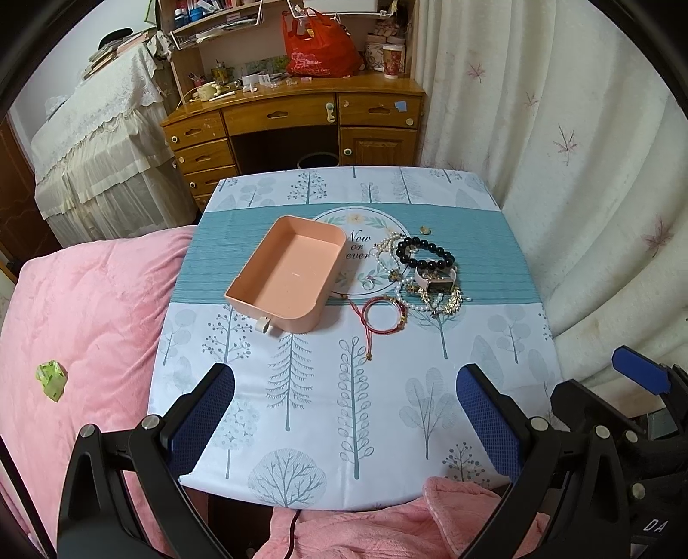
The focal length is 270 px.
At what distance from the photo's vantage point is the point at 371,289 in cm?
40.2

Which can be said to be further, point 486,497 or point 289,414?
point 289,414

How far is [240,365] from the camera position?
1.134 ft

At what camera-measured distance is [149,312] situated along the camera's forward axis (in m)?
0.547

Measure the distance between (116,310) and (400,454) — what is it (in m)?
0.768

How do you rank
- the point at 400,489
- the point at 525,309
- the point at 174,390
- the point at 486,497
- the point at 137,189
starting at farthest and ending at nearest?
the point at 137,189 > the point at 525,309 > the point at 174,390 > the point at 400,489 > the point at 486,497

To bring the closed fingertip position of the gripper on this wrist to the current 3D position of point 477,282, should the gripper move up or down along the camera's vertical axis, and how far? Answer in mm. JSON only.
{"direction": "up", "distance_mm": 50}

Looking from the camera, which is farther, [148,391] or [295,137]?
[295,137]

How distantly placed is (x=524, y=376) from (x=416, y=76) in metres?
1.209

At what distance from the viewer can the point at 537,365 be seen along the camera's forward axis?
1.043 ft

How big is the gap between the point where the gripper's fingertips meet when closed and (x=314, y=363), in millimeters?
226

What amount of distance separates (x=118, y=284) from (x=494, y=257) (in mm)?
968

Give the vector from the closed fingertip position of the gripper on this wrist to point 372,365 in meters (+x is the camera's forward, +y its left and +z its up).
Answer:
(0.210, -0.040, -0.064)

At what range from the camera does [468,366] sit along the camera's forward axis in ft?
0.332

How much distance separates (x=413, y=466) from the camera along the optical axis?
0.268 meters

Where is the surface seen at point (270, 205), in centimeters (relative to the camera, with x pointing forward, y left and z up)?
(51.6, 15.0, 17.9)

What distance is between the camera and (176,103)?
0.925 metres

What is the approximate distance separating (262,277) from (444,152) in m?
0.690

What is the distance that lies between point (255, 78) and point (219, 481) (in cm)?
142.5

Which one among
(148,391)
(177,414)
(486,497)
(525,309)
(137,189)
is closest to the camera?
(177,414)

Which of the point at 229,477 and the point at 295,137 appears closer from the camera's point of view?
the point at 229,477

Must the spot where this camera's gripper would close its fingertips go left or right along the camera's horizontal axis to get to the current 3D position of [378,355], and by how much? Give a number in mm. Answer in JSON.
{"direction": "right", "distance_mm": 48}

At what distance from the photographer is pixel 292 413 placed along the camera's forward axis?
1.018 ft

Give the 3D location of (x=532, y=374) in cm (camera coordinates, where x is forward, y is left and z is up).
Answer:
(31.2, -29.0, -12.7)

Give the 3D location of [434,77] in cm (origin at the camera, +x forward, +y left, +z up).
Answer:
(66.7, -32.9, 76.4)

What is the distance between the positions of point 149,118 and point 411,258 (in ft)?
4.635

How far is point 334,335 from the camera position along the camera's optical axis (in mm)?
365
